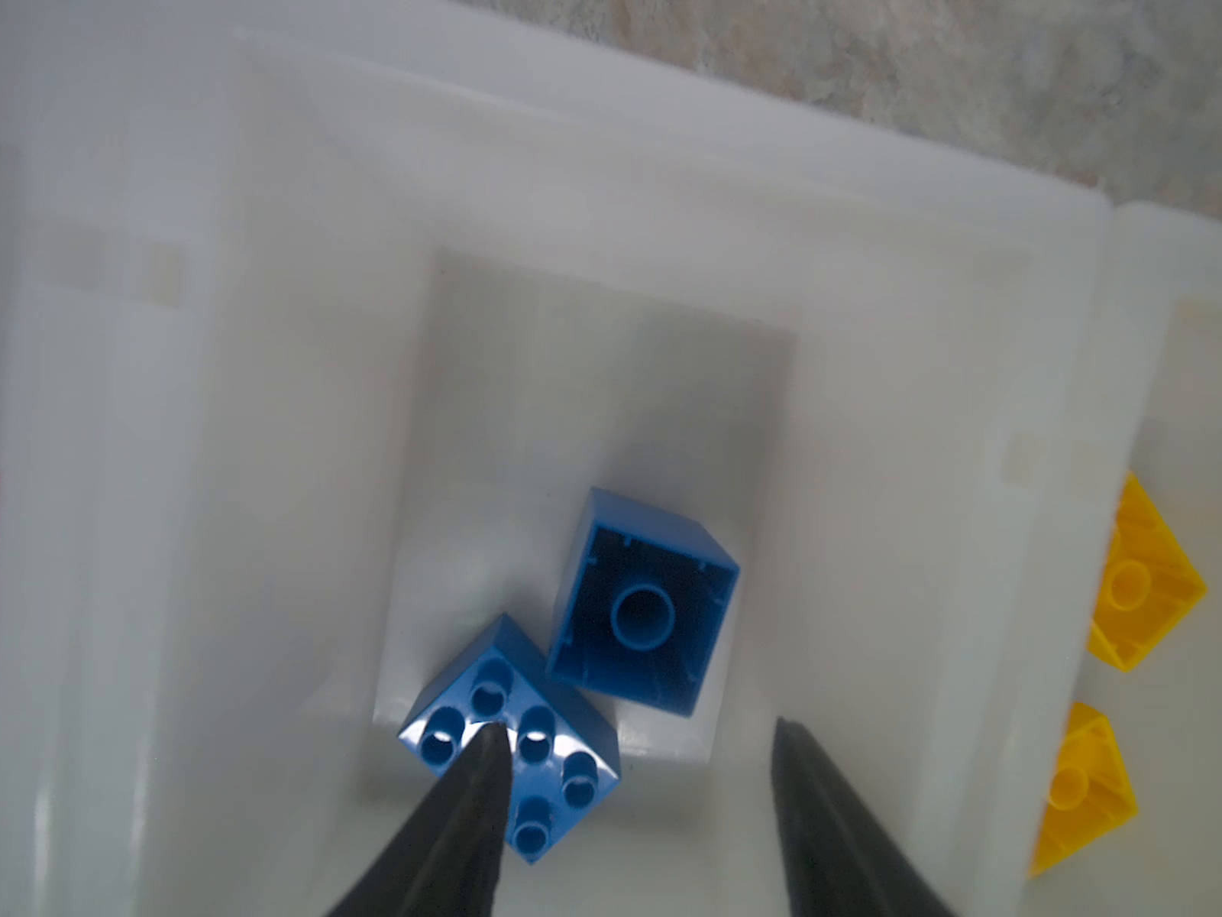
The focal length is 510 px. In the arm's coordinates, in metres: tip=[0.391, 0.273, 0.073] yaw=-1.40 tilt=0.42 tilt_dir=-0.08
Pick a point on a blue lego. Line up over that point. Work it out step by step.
Blue lego: pixel (651, 575)
Spot straight below the gripper: (649, 712)
Error right in the picture ≈ 0.000 m
Error up in the picture ≈ 0.026 m
Picture right, in the arm's axes = (cos(yaw), sin(yaw)) = (cos(-1.40), sin(-1.40)) = (0.170, -0.985)
Picture up, in the arm's axes = (-sin(yaw), cos(yaw)) = (0.985, 0.170)
Move = error right * picture right + error up * picture up = 0.000 * (0.170, -0.985) + 0.026 * (0.985, 0.170) = (0.026, 0.004) m
New position = tip + move = (0.391, 0.273) + (0.026, 0.004) = (0.417, 0.277) m
Length of the move = sqrt(0.026^2 + 0.004^2) = 0.026 m
Lined up before the move (within 0.02 m)? 0.026 >= 0.02, so no
